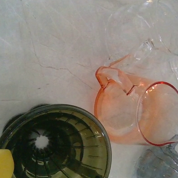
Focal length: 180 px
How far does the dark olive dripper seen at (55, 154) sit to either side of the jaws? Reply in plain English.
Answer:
Looks like 0.055 meters to the left.
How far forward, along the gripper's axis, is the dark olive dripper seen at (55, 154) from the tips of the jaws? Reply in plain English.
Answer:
0.092 meters along the approach axis.
